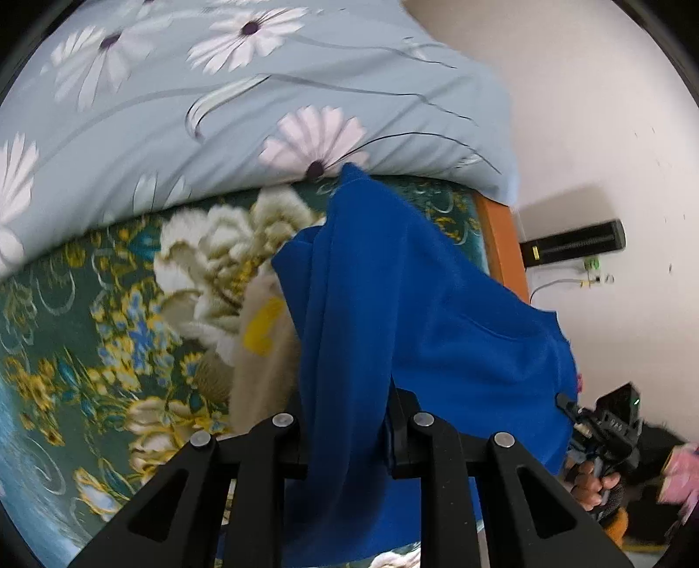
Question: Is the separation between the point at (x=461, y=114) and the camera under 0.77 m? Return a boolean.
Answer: True

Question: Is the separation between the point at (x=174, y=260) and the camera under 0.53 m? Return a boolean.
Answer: True

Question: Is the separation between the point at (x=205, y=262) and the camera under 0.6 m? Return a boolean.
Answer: True

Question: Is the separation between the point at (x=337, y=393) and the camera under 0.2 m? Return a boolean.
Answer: True

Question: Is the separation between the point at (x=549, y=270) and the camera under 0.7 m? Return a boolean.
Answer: False

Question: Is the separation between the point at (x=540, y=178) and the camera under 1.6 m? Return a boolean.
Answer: True

